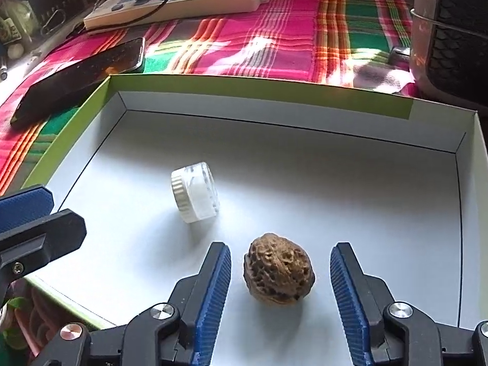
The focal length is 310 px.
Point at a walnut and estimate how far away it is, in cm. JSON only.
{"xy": [278, 273], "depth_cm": 11.1}
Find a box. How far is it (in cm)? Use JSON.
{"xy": [315, 165], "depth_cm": 17.4}
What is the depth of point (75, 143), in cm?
17.5
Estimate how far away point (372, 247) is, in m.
0.14
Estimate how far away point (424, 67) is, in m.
0.18
